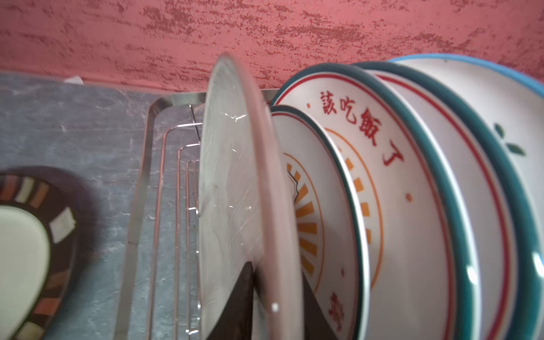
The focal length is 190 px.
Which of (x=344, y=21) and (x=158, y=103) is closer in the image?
(x=158, y=103)

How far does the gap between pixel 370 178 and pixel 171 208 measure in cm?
24.0

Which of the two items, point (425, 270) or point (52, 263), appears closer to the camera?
point (425, 270)

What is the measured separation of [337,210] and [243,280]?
0.052m

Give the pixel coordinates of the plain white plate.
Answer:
(230, 176)

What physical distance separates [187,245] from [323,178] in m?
0.193

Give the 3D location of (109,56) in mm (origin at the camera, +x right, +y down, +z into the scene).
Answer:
(-271, -173, 325)

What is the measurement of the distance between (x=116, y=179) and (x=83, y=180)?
0.039 metres

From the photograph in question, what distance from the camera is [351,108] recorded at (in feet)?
0.322

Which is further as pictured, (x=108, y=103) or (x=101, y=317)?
(x=108, y=103)

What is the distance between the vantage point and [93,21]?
0.280 meters

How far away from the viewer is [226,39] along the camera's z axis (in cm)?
29.1

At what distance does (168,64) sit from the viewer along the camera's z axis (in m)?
0.332

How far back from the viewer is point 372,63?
108 mm

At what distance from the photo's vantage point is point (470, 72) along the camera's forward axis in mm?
103

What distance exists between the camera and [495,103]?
96 mm

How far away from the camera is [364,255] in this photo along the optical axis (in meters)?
0.074

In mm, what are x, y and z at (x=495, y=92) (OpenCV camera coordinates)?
(114, -34, 96)
